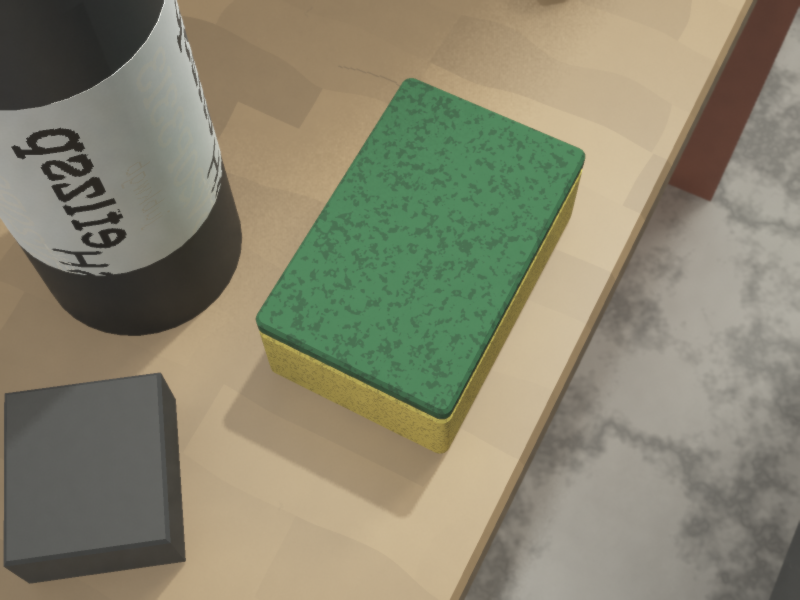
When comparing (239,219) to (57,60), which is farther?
(239,219)

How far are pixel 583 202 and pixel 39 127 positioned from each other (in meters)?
0.173

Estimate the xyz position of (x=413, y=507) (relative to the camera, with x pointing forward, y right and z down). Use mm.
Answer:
(315, 4, 56)

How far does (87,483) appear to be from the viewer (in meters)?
0.296

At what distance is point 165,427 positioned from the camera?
0.305 m

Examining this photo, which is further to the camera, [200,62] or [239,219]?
[200,62]

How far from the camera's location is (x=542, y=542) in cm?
118.4

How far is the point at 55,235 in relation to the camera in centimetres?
28.3

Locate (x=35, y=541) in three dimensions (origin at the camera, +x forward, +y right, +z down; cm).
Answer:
(29.0, -9.0, 6.0)

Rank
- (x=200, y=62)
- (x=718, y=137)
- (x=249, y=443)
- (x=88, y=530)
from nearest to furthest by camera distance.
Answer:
(x=88, y=530) < (x=249, y=443) < (x=200, y=62) < (x=718, y=137)

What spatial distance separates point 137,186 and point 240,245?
0.256 feet

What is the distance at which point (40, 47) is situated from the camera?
219mm

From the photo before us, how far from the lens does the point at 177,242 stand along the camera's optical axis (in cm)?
30.2

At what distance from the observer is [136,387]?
1.006ft

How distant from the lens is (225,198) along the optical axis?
32.1cm

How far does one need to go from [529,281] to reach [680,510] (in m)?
0.934

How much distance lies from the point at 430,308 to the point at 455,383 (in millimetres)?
22

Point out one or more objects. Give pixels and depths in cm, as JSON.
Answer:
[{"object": "block", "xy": [92, 479], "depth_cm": 29.6}]
